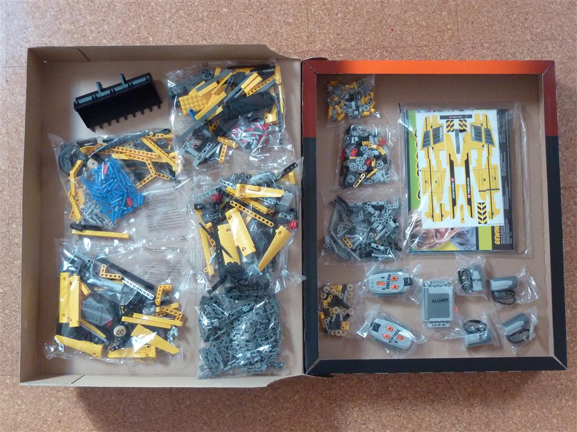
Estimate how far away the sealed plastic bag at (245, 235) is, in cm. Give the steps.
Edge pixels: (245, 172), (245, 287)
Physical span ≈ 20.5 cm
Apparent span = 287 - 172 = 115 px
Focal length ≈ 670 px
Depth = focal length * physical span / apparent span = 670 * 20.5 / 115 = 119.4 cm
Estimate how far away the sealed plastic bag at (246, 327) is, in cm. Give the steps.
Edge pixels: (237, 264), (237, 374)
Physical span ≈ 19.8 cm
Apparent span = 374 - 264 = 110 px
Depth = focal length * physical span / apparent span = 670 * 19.8 / 110 = 120.6 cm
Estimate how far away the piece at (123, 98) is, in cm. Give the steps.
Edge pixels: (75, 111), (155, 83)
Physical span ≈ 15.5 cm
Apparent span = sqrt((155 - 75)^2 + (111 - 83)^2) = 85 px
Depth = focal length * physical span / apparent span = 670 * 15.5 / 85 = 122.2 cm
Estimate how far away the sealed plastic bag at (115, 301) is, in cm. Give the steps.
Edge pixels: (57, 316), (184, 316)
Physical span ≈ 22.7 cm
Apparent span = 184 - 57 = 127 px
Depth = focal length * physical span / apparent span = 670 * 22.7 / 127 = 119.8 cm
